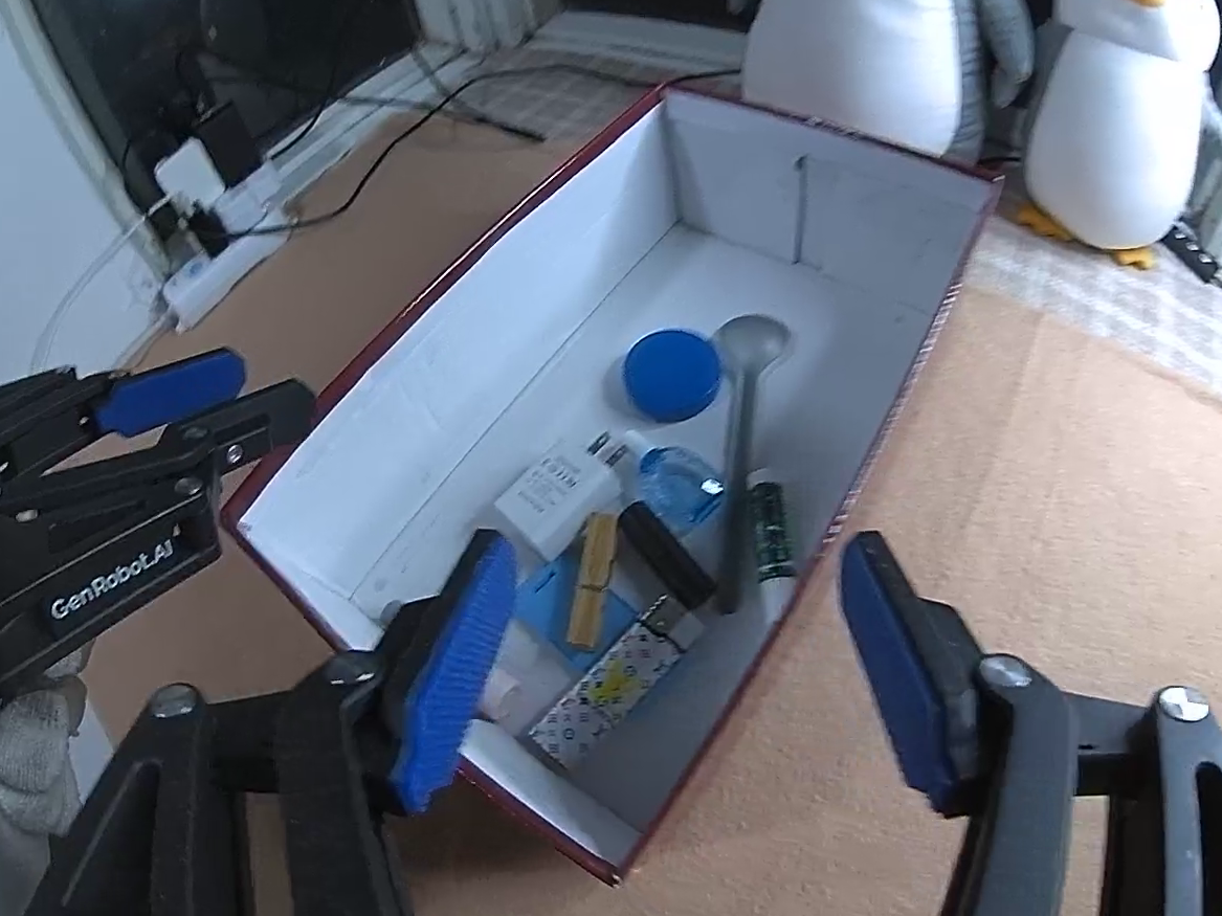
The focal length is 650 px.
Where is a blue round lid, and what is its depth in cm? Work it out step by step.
Pixel: (669, 374)
Opposite edges: (625, 391), (721, 359)
Span in the image = √((721 − 625)² + (391 − 359)²) = 101 px
Actual span ≈ 5.0 cm
Depth = focal length × actual span ÷ span in the image = 650 × 5.0 ÷ 101 = 32.2 cm
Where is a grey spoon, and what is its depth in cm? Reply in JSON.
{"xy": [739, 438], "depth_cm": 30.6}
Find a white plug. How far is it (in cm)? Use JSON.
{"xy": [558, 496], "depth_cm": 26.8}
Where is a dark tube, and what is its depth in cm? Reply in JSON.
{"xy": [771, 527], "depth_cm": 26.4}
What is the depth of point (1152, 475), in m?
0.27
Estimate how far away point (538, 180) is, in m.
0.45
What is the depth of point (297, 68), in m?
0.50
